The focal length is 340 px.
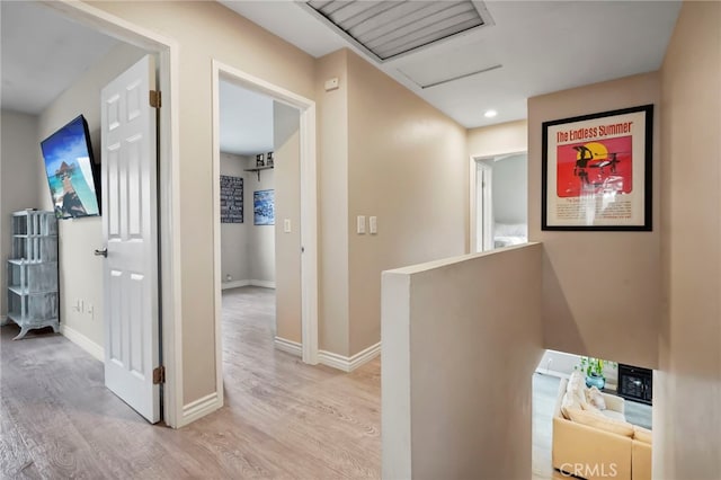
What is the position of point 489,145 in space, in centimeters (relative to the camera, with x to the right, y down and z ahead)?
(167, -122, 437)

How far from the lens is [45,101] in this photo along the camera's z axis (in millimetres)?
3619

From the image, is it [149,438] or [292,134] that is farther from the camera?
[292,134]

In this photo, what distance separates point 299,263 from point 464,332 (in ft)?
5.66

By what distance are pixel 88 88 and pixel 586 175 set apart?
4494mm

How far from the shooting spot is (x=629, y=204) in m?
2.89

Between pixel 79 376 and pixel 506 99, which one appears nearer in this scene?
pixel 79 376

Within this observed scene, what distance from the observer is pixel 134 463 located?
1521mm

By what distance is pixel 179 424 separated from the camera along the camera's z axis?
1786 millimetres

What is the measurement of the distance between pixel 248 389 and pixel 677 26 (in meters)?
3.49

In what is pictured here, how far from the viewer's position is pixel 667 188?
240 centimetres

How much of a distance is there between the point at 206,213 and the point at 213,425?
1.16 m

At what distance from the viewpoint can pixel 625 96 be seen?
289cm

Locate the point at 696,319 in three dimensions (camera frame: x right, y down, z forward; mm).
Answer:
(1651, 390, 1657)

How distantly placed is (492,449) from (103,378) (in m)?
2.64

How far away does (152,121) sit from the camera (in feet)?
5.92

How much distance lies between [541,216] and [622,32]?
5.15 ft

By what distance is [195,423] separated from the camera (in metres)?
1.84

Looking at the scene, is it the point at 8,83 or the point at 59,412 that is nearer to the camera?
the point at 59,412

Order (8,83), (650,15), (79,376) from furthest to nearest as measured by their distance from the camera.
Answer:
(8,83) → (79,376) → (650,15)

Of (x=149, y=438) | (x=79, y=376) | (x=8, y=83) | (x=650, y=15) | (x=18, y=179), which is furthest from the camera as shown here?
(x=18, y=179)

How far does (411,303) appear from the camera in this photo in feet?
3.42

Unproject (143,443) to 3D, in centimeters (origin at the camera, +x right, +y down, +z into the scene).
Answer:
(-107, 100, 166)
